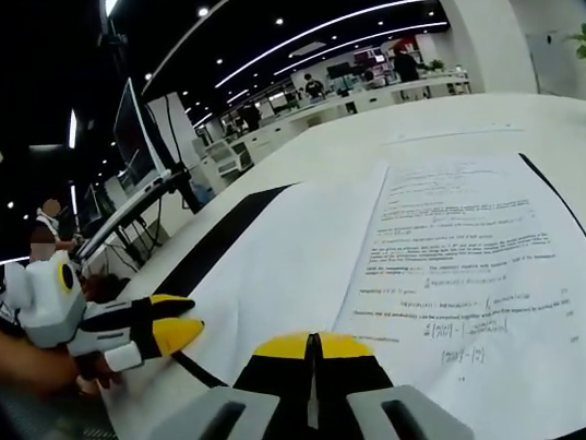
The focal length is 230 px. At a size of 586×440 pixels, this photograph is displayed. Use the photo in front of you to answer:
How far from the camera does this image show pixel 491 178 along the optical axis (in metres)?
0.16

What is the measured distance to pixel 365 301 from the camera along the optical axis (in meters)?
0.12

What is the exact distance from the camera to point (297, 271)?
0.18 meters

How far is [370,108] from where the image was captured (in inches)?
77.34

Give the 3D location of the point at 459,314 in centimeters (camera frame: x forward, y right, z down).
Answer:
(8.6, 8.3, 4.6)

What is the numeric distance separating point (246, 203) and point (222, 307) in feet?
0.86

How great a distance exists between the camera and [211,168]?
3.34 m

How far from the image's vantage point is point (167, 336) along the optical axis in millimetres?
149

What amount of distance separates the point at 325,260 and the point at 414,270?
0.07m

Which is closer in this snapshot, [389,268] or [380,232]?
[389,268]

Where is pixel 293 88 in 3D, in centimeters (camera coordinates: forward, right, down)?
(533.1, -5.1, -342.0)

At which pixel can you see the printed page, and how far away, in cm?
(475, 263), 10.3 cm

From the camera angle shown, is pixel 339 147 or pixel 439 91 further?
pixel 439 91

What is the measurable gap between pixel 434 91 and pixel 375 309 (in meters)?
4.88

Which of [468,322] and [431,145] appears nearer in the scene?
[468,322]

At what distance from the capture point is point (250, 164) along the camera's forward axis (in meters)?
3.21

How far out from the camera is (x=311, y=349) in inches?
3.64

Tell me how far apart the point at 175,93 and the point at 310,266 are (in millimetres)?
5495
